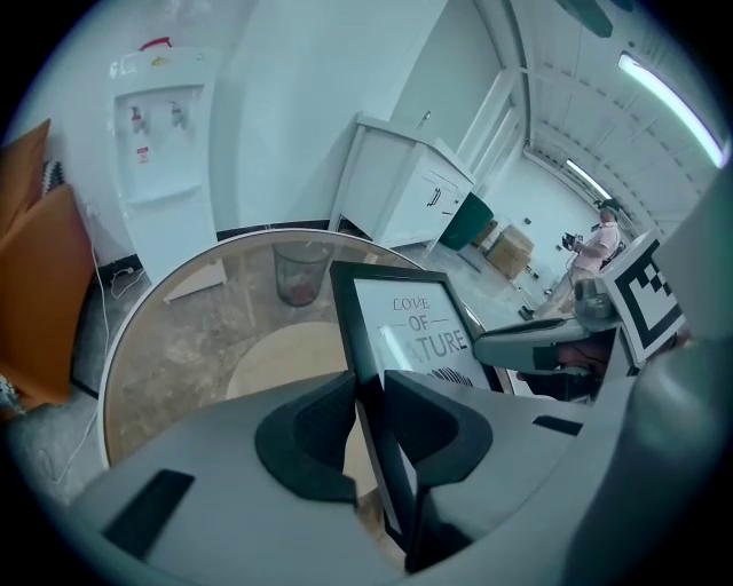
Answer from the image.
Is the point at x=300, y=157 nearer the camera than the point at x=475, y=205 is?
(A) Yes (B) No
(A)

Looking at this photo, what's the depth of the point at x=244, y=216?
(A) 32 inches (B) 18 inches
(A)

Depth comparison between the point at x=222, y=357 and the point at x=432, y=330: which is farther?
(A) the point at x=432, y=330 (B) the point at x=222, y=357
(B)

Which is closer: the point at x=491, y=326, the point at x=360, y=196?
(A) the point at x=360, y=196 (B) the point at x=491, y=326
(A)

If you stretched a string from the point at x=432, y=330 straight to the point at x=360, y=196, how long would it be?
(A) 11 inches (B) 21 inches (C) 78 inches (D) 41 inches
(D)

